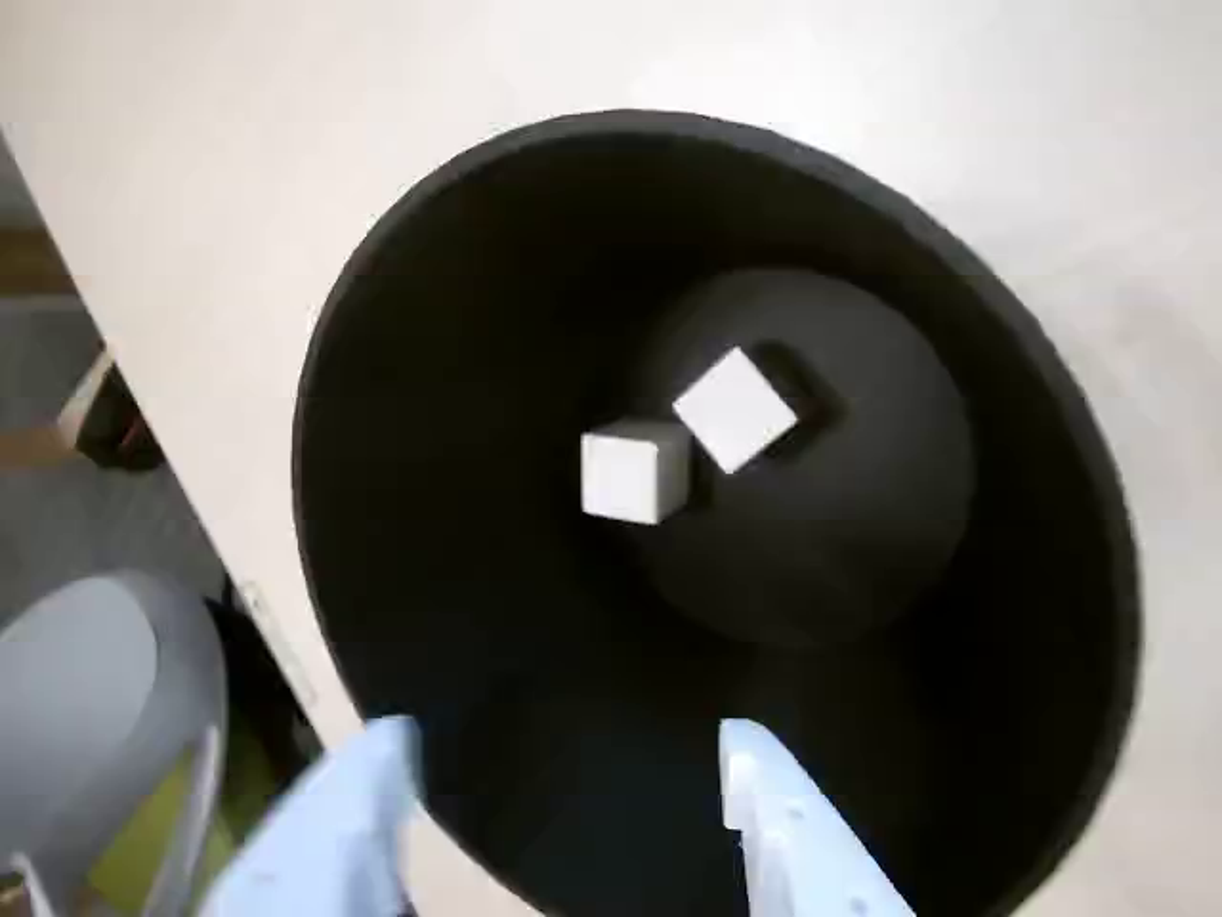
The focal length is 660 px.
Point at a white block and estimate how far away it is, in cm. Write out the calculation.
Position in the image: (634, 459)
Edge pixels: (583, 471), (688, 471)
Apparent size = 688 - 583 = 105 px
Physical size ~ 3.2 cm
Distance = focal length * physical size / apparent size = 660 * 3.2 / 105 = 20.1 cm
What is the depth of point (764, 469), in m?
0.197
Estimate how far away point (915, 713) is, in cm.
16.1
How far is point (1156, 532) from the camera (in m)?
0.157
